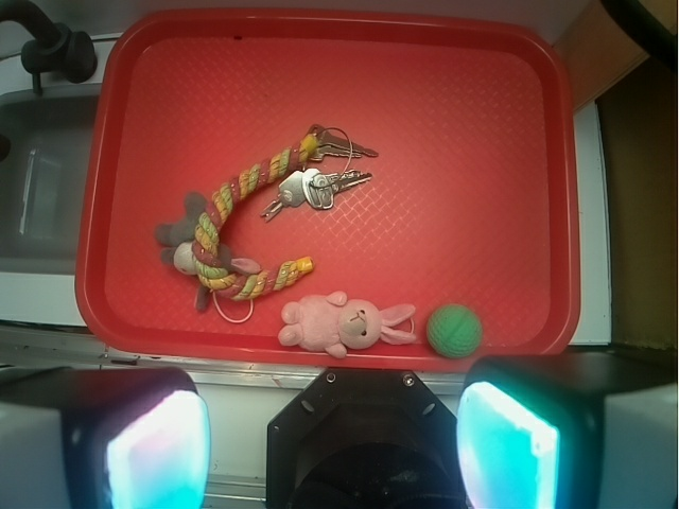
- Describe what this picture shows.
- A red tray beside a sink holds some keys, a twisted multicoloured rope, two small plush toys and a green ball, with parts of a gripper visible at the bottom.
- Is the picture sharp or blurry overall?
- Fairly sharp, slightly grainy
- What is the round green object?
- A textured ball
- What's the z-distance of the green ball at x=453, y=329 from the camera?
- 26.1 cm
